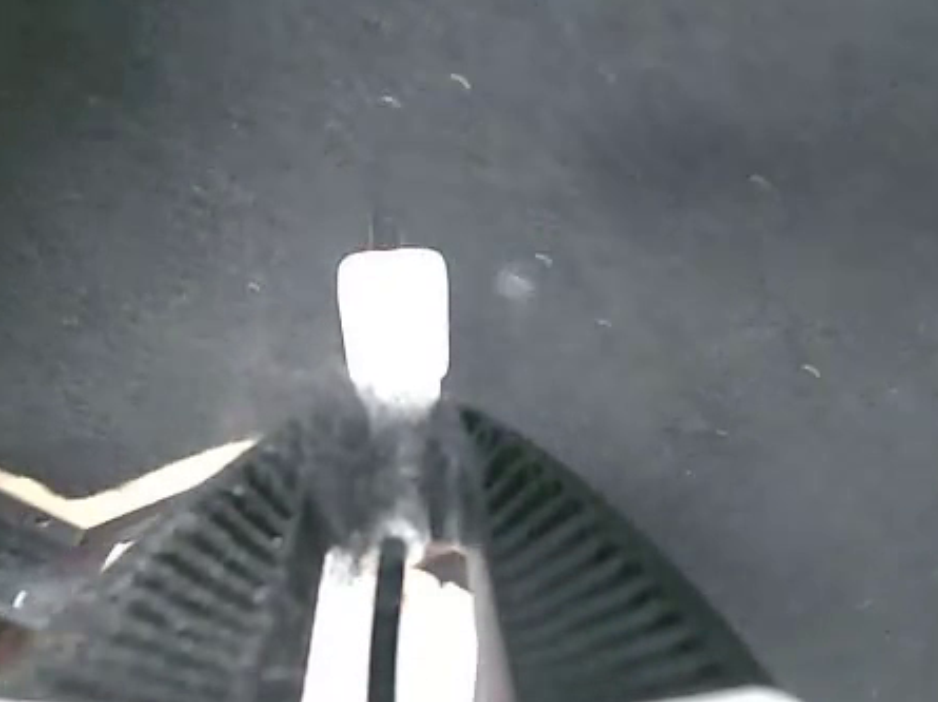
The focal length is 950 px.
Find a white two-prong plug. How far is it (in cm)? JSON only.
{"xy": [391, 323], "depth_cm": 12.6}
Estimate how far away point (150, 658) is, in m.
0.086
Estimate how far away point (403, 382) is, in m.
0.128
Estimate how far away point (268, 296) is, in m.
0.209
